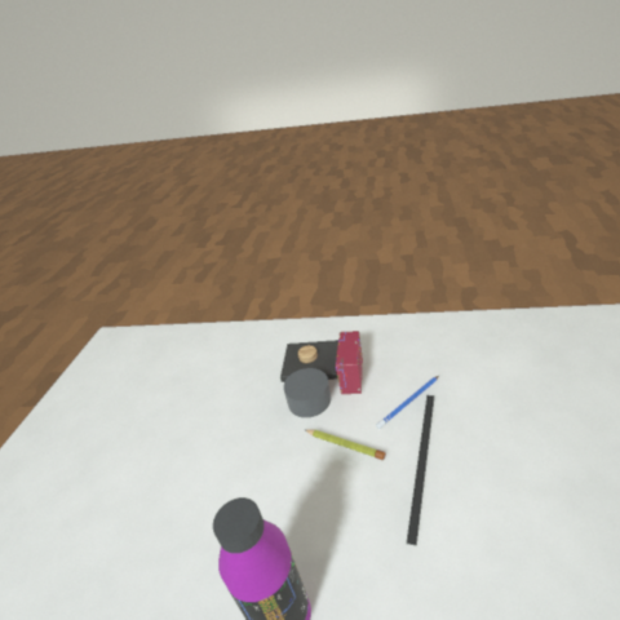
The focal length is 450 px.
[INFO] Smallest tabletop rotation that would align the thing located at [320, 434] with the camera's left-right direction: 30°
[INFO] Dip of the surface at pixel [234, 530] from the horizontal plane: 0°
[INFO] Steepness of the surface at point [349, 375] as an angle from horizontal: 90°
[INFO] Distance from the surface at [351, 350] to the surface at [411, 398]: 4 in
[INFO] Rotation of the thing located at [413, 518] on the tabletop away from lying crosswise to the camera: 72°
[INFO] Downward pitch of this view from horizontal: 35°
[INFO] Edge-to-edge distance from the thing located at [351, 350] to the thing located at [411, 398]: 2 in
